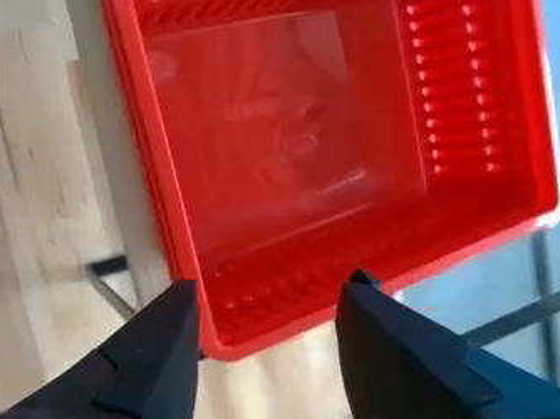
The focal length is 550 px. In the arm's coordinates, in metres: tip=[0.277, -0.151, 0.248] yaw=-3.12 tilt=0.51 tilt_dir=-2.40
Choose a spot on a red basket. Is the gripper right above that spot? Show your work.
Red basket: pixel (334, 104)
Going straight down, the gripper lands at: (131, 248)
Offset right in the picture ≈ 0.084 m
Offset up in the picture ≈ 0.059 m
Picture right, in the arm's axes = (cos(yaw), sin(yaw)) = (cos(-3.12), sin(-3.12)) = (-1.000, -0.022)
Picture up, in the arm's axes = (-sin(yaw), cos(yaw)) = (0.022, -1.000)
Move = offset right × picture right + offset up × picture up = 0.084 × (-1.000, -0.022) + 0.059 × (0.022, -1.000) = (-0.083, -0.061) m
New position = tip + move = (0.277, -0.151) + (-0.083, -0.061) = (0.194, -0.212) m
Length of the move = √((-0.083)² + (-0.061)²) = 0.103 m
Lined up (within 0.02 m)? 0.103 ≥ 0.02, so no
